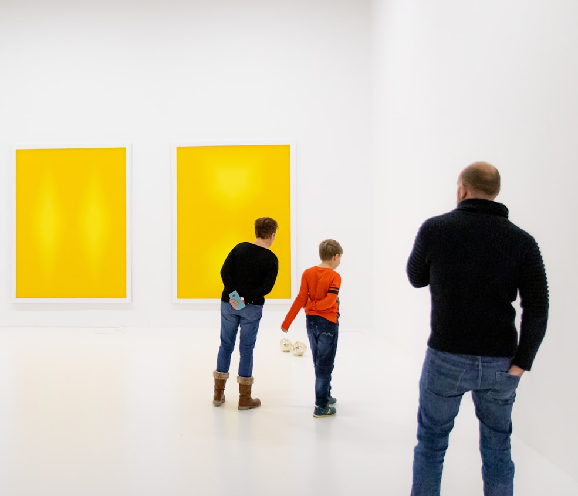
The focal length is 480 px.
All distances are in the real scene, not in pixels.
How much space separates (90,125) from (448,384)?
6.14m

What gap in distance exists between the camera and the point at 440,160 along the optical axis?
3.92 metres

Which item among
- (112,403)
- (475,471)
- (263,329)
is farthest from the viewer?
(263,329)

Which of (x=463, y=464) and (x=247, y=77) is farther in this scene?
(x=247, y=77)

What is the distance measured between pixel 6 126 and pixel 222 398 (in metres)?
5.36

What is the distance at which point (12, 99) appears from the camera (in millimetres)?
6467

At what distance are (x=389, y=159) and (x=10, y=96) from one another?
511 centimetres

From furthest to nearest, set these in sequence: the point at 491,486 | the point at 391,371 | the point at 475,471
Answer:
1. the point at 391,371
2. the point at 475,471
3. the point at 491,486

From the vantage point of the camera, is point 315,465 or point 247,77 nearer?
point 315,465

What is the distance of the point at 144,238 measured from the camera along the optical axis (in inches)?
251

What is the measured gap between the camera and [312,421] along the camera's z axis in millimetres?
2969

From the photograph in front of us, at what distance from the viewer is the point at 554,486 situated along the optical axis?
216 centimetres

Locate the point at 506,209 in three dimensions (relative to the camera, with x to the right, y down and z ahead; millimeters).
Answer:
(749, -135, 1654)

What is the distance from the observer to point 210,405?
3259mm

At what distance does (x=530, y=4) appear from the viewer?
256 cm

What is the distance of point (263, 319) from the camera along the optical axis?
6234mm

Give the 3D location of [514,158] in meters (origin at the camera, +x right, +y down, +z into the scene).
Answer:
(1.30, -0.52, 2.76)

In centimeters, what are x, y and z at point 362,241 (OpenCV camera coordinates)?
(98, -9, 632)

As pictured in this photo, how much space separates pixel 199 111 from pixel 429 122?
3.33 meters

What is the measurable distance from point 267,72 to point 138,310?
3.60 m

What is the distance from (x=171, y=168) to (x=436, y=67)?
3.66 metres

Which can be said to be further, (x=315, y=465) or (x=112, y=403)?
(x=112, y=403)

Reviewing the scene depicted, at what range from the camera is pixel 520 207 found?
2714 mm
